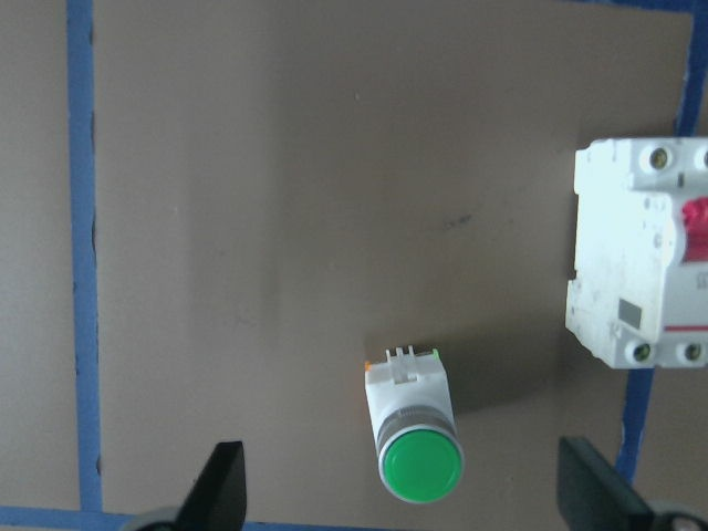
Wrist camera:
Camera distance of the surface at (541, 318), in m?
About 0.214 metres
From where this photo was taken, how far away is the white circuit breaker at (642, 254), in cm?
About 16.0 centimetres
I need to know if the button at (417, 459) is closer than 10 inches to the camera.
Yes
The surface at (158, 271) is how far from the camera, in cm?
About 21.1 centimetres
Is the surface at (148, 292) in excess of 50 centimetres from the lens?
No
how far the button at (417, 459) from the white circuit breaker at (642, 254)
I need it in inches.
About 3.9 inches
